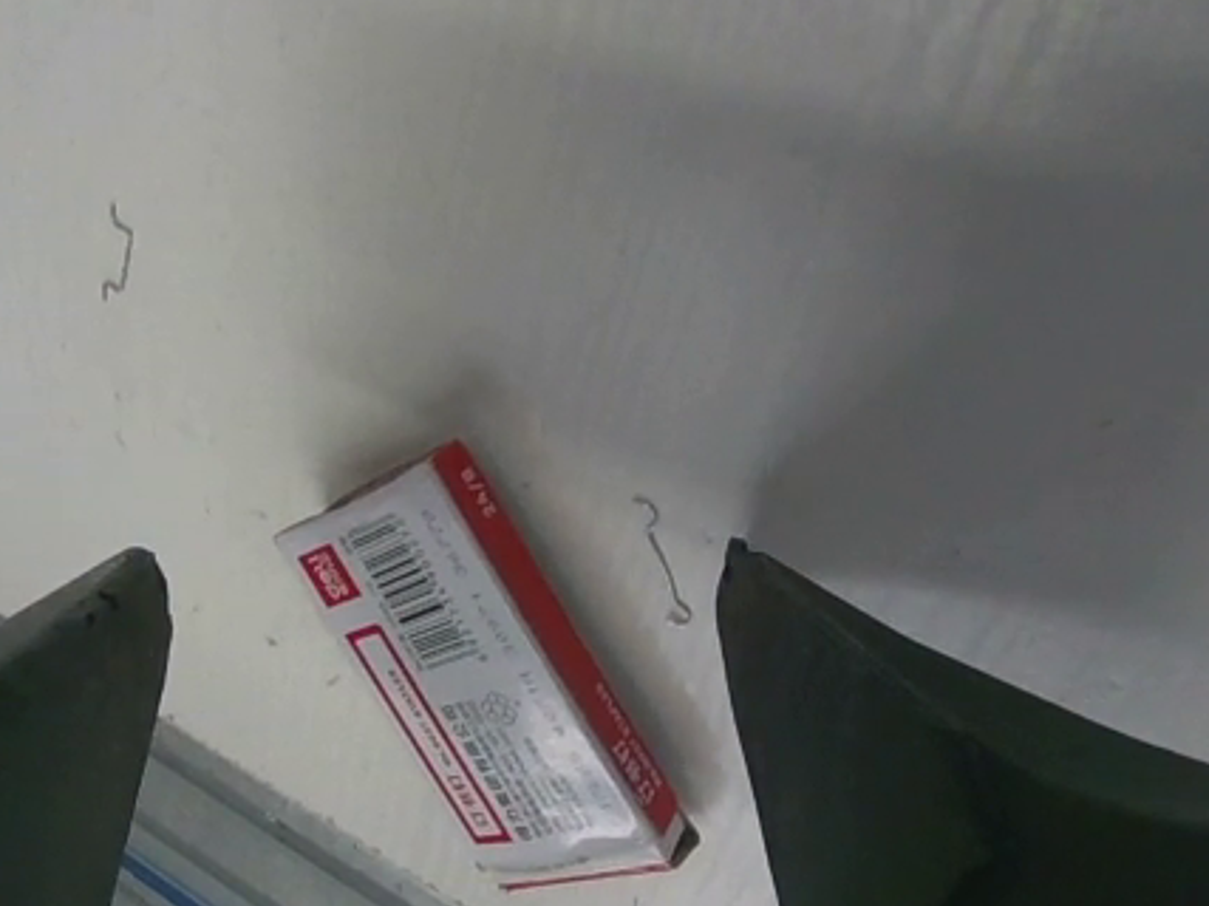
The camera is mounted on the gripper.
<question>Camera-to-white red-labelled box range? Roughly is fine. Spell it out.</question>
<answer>Seventeen centimetres</answer>
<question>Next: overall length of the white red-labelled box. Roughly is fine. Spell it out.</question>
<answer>Seven centimetres</answer>
